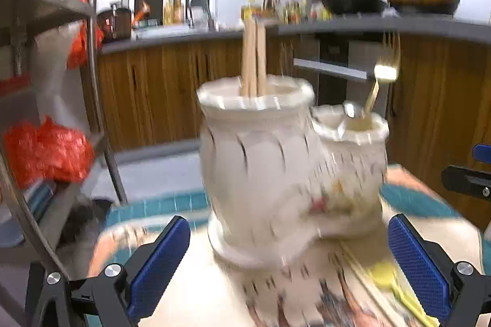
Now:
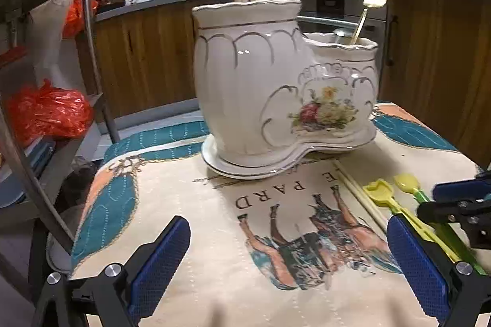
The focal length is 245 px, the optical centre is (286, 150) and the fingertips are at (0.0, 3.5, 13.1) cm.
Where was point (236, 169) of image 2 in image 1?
[244, 260]
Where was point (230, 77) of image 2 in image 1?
[239, 178]
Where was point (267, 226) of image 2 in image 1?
[275, 314]
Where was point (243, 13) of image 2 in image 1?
[252, 113]
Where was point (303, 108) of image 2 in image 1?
[311, 202]
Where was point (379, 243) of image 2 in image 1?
out of view
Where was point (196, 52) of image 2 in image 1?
[202, 141]
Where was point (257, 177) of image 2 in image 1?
[265, 268]
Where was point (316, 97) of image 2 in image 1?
[325, 189]
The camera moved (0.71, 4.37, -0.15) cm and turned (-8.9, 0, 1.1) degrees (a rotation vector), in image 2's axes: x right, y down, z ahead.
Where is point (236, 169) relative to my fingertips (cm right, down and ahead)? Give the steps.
In image 1: (244, 260)
Lens distortion: too large to triangulate
Depth ≈ 20.1 cm
Right of the camera = (x - centre x) · depth / focal length = (236 - 286) · 20.1 / 245 = -4.1 cm
Down from the camera = (y - centre y) · depth / focal length = (169 - 150) · 20.1 / 245 = 1.6 cm
From the fingertips = (right, down, depth) - fingertips = (-4.1, 1.6, 20.1) - (0.0, 3.5, 13.1) = (-4.1, -1.9, 7.0) cm
Between the fingers? no
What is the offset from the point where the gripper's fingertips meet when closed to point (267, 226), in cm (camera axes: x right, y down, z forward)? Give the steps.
In image 1: (275, 314)
Lens distortion: too large to triangulate
Depth ≈ 17.8 cm
Right of the camera ≈ -1.4 cm
Down from the camera ≈ 5.7 cm
From the fingertips = (right, down, depth) - fingertips = (-1.4, 5.7, 17.8) - (0.0, 3.5, 13.1) = (-1.4, 2.2, 4.7) cm
Between the fingers? no
